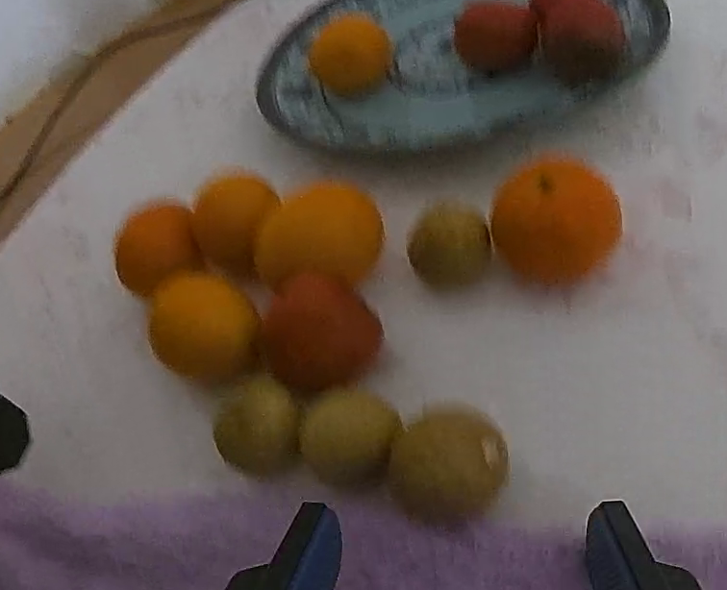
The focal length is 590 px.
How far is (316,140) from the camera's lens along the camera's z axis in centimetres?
20.9

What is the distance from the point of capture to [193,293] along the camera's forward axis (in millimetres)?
171

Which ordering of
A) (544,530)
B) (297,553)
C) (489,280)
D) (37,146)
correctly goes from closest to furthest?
(297,553)
(544,530)
(489,280)
(37,146)

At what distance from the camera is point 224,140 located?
26.7 cm

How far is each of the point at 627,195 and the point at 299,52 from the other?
176mm

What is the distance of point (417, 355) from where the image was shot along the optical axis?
162mm

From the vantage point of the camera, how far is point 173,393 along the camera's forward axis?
0.187 m

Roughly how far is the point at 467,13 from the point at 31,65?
0.425 metres

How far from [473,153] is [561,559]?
0.462ft

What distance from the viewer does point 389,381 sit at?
160 millimetres

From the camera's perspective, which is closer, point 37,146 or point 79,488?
point 79,488

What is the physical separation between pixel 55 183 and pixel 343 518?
293mm

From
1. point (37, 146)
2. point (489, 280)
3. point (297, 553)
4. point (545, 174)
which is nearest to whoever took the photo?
point (297, 553)

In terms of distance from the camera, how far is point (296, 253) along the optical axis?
6.63 inches

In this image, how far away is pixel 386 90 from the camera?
23.9cm

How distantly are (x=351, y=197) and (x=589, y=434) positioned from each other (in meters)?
0.094

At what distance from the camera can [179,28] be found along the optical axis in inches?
15.82

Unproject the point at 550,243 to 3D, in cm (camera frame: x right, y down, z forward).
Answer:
(4.7, -1.4, 14.5)

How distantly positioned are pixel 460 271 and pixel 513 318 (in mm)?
20

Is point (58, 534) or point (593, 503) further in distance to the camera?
point (58, 534)

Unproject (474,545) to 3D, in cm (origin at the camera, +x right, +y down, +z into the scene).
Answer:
(2.4, 5.5, 12.1)

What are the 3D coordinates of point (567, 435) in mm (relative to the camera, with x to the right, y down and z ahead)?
(49, 34, 134)

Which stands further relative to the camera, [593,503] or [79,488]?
[79,488]
